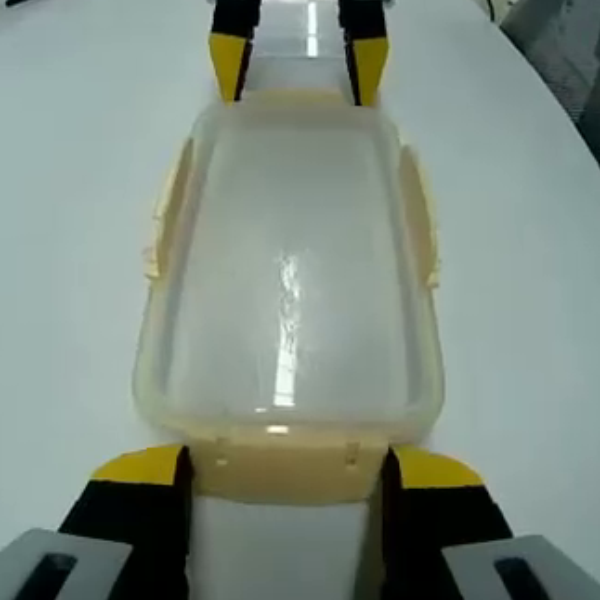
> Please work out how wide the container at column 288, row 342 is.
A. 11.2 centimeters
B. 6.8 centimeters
A
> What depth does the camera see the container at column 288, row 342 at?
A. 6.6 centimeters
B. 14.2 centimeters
B
